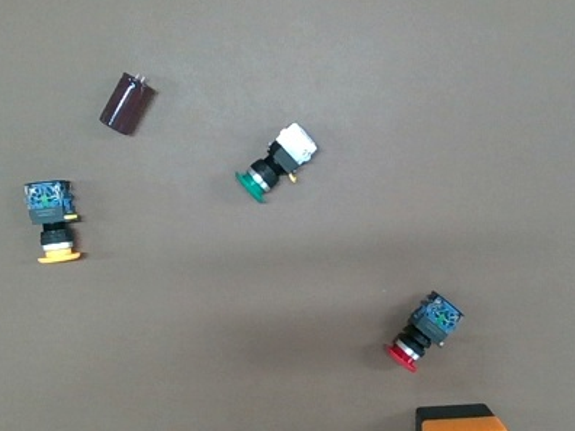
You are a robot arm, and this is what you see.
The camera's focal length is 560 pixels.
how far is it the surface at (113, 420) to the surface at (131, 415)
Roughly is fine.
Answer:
Estimated: 19 millimeters.
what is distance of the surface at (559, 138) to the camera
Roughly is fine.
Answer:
Estimated at 550 millimeters.
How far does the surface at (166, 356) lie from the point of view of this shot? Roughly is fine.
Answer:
It's 578 millimeters away.
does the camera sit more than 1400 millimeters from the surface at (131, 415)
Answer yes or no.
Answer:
no
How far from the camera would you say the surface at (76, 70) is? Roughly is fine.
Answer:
Looks like 549 millimeters.
